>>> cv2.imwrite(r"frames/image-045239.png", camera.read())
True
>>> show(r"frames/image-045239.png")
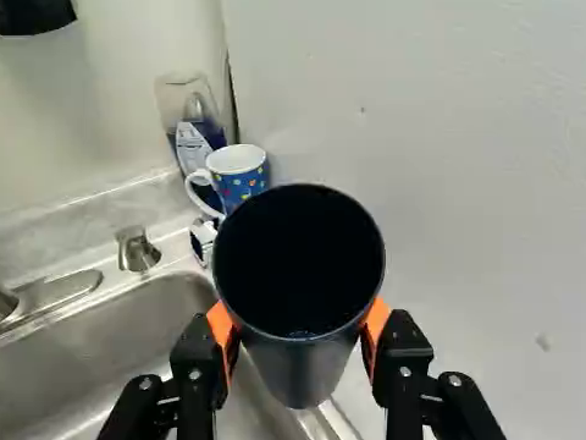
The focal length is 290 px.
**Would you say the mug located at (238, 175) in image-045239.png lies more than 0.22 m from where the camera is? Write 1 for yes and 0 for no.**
1

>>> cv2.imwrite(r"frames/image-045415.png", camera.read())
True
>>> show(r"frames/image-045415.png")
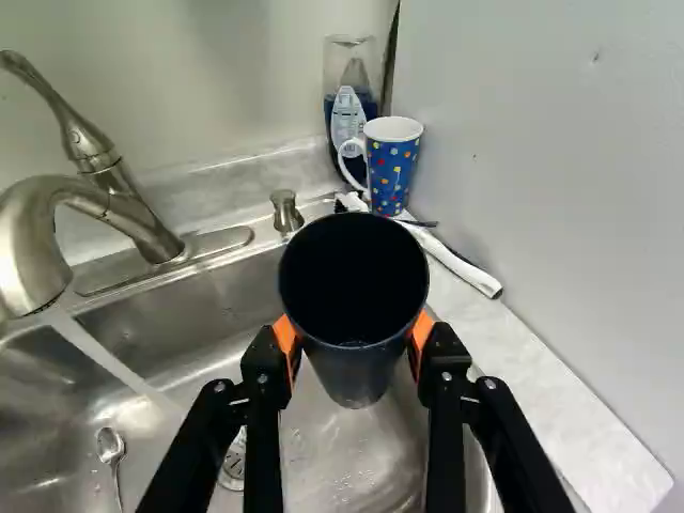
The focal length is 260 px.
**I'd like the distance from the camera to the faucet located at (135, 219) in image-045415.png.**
Around 0.31 m.

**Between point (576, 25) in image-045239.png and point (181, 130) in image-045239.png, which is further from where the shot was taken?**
I'd go with point (181, 130) in image-045239.png.

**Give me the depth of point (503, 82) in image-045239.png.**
Depth: 0.16 m.

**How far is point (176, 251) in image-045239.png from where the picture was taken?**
Somewhere near 0.50 m.

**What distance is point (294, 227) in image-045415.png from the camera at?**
The depth is 0.45 m.

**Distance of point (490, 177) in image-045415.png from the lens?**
Approximately 0.31 m.

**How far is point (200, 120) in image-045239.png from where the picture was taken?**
Point (200, 120) in image-045239.png sits about 0.45 m away.

